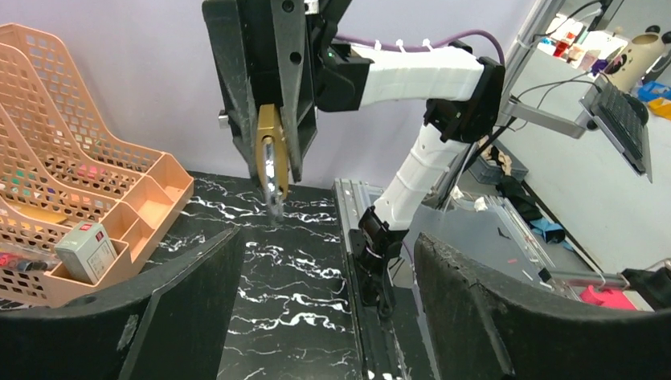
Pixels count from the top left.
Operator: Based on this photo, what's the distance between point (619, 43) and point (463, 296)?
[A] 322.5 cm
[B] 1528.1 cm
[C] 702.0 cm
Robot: [A] 322.5 cm
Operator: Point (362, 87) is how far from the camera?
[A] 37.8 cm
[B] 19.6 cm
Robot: [A] 37.8 cm
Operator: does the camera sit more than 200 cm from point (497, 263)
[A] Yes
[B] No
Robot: [B] No
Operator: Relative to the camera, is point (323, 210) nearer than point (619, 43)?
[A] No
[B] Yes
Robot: [B] Yes
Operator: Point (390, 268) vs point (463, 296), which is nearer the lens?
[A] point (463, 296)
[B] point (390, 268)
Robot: [A] point (463, 296)
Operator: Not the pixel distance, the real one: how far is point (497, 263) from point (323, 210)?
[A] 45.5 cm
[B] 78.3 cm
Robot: [A] 45.5 cm
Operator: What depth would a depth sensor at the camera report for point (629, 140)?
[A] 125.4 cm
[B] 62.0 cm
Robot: [B] 62.0 cm
